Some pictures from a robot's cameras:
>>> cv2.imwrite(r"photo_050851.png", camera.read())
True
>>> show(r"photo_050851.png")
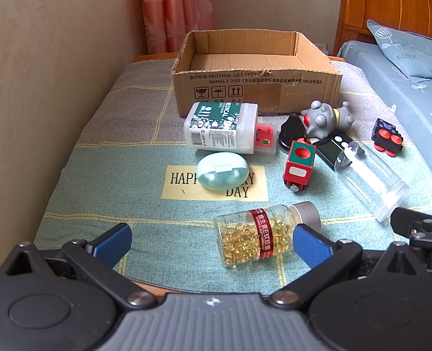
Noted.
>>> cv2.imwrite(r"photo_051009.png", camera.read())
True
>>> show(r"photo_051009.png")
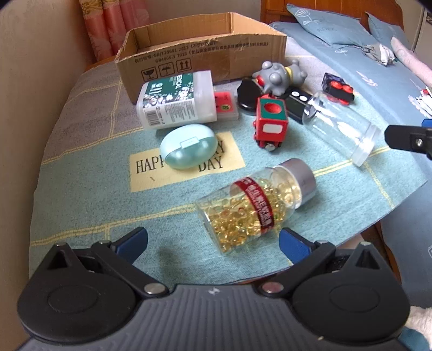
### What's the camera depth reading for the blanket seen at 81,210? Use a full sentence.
From the lens, the blanket seen at 81,210 is about 7.1 inches away.

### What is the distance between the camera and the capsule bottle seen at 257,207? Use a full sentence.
In camera coordinates, the capsule bottle seen at 257,207 has a depth of 5.1 inches.

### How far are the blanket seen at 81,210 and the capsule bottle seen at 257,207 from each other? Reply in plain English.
Straight-line distance, the blanket seen at 81,210 to the capsule bottle seen at 257,207: 7.0 inches.

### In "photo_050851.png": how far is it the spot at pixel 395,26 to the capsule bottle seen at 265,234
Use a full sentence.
The distance from the spot at pixel 395,26 to the capsule bottle seen at 265,234 is 57.7 inches.

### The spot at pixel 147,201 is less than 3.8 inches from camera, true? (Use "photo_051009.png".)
No.

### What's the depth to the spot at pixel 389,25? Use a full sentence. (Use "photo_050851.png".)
The camera sees the spot at pixel 389,25 at a depth of 35.6 inches.

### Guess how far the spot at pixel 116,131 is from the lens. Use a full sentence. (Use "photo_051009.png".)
Measured from the camera, the spot at pixel 116,131 is 9.5 inches away.

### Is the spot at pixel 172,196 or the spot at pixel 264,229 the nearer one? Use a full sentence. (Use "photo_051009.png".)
Weighing the spot at pixel 172,196 against the spot at pixel 264,229 for camera distance, the nearer is the spot at pixel 264,229.

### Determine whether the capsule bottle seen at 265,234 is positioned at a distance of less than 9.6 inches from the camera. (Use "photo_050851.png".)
Yes.

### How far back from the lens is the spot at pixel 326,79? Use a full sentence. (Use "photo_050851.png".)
The estimated depth of the spot at pixel 326,79 from the camera is 12.4 inches.

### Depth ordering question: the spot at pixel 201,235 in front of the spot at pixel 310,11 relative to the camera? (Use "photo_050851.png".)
Yes.

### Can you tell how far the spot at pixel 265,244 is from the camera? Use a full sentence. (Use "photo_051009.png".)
The spot at pixel 265,244 has a depth from the camera of 6.2 inches.

